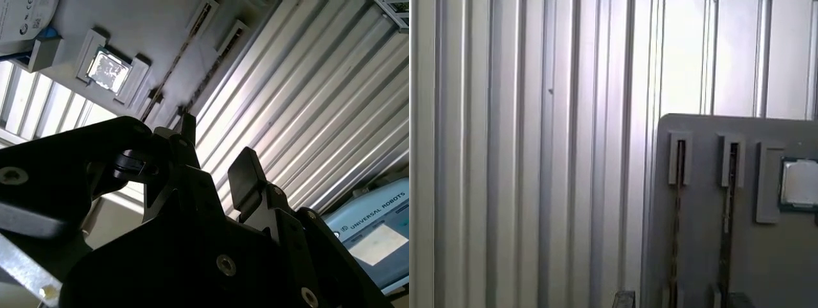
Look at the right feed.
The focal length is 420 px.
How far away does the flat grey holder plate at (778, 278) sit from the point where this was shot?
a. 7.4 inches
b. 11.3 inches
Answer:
b.
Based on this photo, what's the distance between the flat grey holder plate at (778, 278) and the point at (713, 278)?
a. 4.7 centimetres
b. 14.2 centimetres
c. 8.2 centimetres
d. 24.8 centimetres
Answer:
a.
